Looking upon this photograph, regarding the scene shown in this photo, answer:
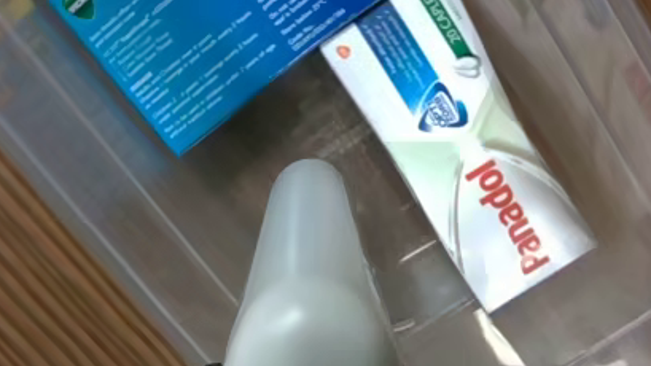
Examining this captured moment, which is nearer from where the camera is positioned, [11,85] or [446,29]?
[446,29]

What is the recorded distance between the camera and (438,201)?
18.7 cm

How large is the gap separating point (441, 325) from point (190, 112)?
0.476 feet

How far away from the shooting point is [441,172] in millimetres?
184

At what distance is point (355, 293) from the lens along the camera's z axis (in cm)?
8.7

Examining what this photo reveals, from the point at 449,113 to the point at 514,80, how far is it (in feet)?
0.171

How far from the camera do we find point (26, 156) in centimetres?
22.2

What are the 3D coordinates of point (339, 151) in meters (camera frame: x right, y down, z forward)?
(0.006, -0.013, 0.219)

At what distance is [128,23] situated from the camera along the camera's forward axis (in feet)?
0.567

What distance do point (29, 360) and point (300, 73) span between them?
0.184 metres

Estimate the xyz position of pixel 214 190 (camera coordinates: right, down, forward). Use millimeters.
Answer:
(-48, 3, 223)

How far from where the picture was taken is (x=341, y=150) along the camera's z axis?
0.219 metres

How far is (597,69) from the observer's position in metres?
0.213

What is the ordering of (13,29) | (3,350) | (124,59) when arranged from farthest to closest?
(3,350) > (13,29) > (124,59)

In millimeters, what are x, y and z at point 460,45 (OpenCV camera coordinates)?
(46, -47, 177)

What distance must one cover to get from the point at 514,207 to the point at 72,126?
18.2 cm

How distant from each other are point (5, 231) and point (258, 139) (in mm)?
121

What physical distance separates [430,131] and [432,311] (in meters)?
0.093

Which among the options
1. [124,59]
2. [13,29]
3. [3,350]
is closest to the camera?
[124,59]

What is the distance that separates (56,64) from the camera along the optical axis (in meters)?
0.215

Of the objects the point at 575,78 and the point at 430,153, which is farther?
the point at 575,78

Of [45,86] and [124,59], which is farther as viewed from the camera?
[45,86]

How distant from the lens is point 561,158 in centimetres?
22.0
